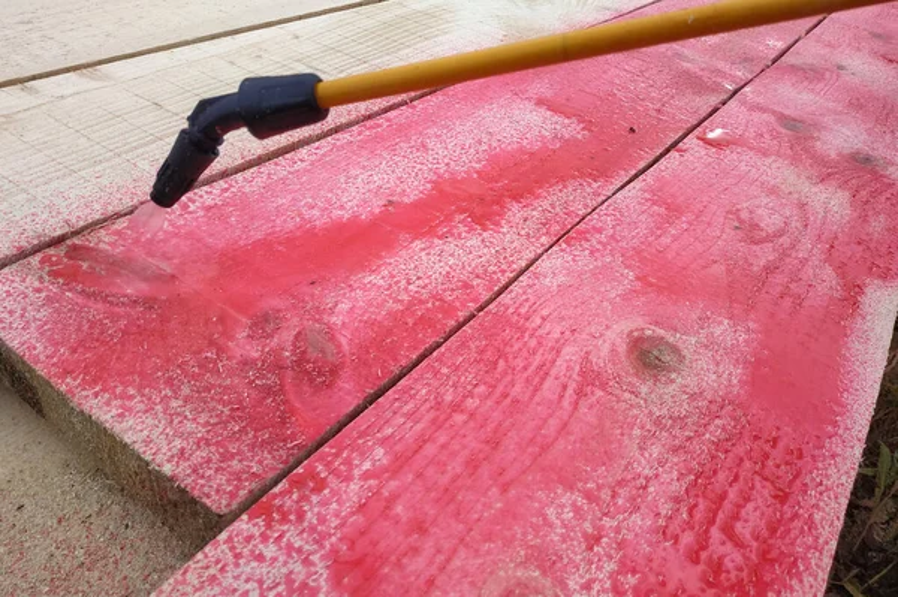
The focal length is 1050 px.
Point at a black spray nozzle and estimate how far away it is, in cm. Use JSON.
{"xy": [231, 115], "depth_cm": 40.5}
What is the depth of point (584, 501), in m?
0.38
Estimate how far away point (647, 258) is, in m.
0.51
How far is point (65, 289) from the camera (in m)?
0.45
